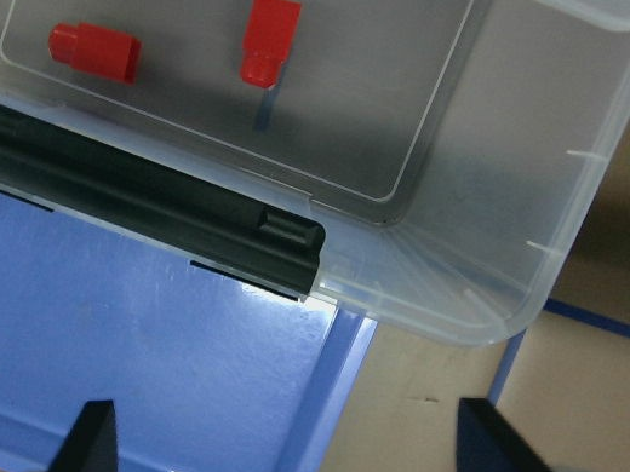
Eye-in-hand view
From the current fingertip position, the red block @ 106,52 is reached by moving 10.5 centimeters to the left, 13.5 centimeters up and 22.4 centimeters forward.
